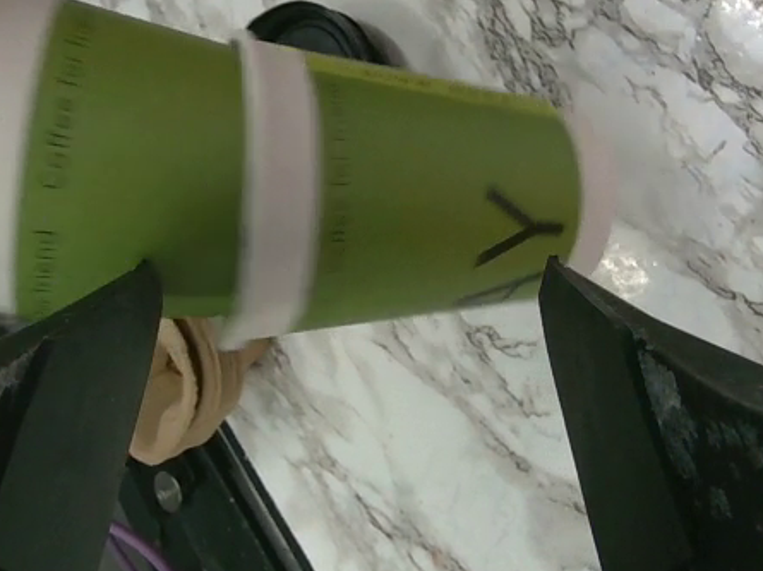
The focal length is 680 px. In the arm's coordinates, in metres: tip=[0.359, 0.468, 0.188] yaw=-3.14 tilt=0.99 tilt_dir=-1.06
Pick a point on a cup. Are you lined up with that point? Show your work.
Cup: at (297, 189)
Going straight down, the gripper lands at: (400, 269)
Offset right in the image: about -0.010 m
Offset up in the image: about 0.020 m
Image right, in the arm's axes = (cos(yaw), sin(yaw)) = (cos(-3.14), sin(-3.14)) = (-1.000, -0.002)
Image up, in the arm's axes = (-sin(yaw), cos(yaw)) = (0.002, -1.000)
Move = offset right * image right + offset up * image up = -0.010 * (-1.000, -0.002) + 0.020 * (0.002, -1.000) = (0.010, -0.020) m
New position = tip + move = (0.359, 0.468) + (0.010, -0.020) = (0.369, 0.448) m
Length of the move = sqrt(0.010^2 + (-0.020)^2) = 0.022 m
Lined up (within 0.02 m)? 0.022 >= 0.02, so no
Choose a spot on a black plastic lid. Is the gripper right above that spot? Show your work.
Black plastic lid: at (297, 24)
Going straight down, the gripper lands at: (400, 269)
Offset right in the image: about -0.139 m
Offset up in the image: about 0.093 m
Image right, in the arm's axes = (cos(yaw), sin(yaw)) = (cos(-3.14), sin(-3.14)) = (-1.000, -0.002)
Image up, in the arm's axes = (-sin(yaw), cos(yaw)) = (0.002, -1.000)
Move = offset right * image right + offset up * image up = -0.139 * (-1.000, -0.002) + 0.093 * (0.002, -1.000) = (0.139, -0.093) m
New position = tip + move = (0.359, 0.468) + (0.139, -0.093) = (0.498, 0.375) m
Length of the move = sqrt(0.139^2 + (-0.093)^2) = 0.167 m
Lined up (within 0.02 m)? 0.167 >= 0.02, so no
